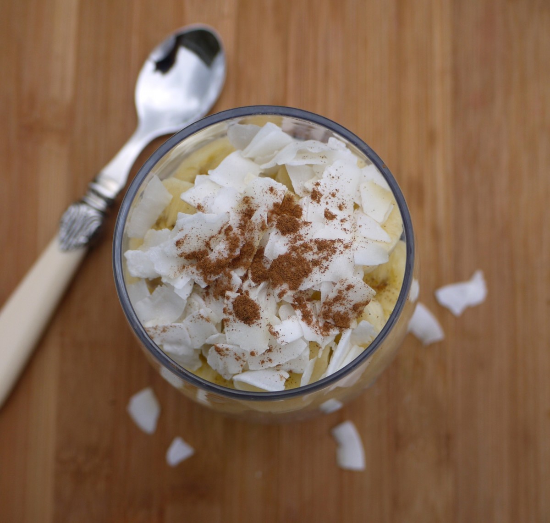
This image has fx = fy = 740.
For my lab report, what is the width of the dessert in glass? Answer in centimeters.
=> 8 cm
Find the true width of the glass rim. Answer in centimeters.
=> 8 cm
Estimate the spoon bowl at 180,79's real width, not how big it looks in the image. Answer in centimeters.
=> 3 cm
